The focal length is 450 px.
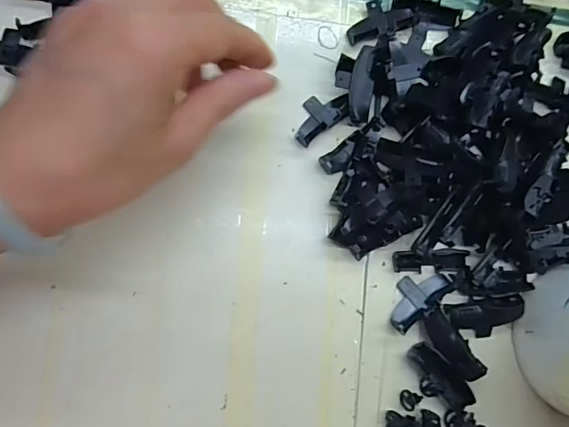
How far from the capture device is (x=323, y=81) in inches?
10.37

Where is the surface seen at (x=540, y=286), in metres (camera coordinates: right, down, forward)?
(0.140, 0.040, 0.245)

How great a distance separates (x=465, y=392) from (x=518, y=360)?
38 millimetres

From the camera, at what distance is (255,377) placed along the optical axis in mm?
237

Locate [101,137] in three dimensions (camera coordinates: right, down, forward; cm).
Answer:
(-6.1, -2.5, 15.1)

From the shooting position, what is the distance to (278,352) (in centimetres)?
24.1

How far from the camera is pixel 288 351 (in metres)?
0.24

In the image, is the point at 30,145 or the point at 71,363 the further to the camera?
the point at 71,363

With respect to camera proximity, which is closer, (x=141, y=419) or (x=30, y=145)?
(x=30, y=145)

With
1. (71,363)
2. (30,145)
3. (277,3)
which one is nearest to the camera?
(30,145)

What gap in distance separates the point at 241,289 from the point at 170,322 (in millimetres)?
41

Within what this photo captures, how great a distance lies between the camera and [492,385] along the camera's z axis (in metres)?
0.25

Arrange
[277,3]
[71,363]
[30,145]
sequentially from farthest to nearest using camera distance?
[277,3], [71,363], [30,145]

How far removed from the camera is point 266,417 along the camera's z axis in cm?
23.5

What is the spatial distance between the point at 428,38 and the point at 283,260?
0.16m

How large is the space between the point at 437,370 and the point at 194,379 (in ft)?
0.42

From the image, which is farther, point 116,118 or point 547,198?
point 547,198

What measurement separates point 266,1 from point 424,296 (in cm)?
19.5

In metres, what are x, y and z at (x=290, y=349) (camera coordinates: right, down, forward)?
(0.003, 0.073, 0.242)

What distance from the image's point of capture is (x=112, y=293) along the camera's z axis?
0.24 m

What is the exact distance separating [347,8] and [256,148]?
0.342 feet

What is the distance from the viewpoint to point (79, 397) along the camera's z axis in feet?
0.75

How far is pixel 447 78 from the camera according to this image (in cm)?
24.5
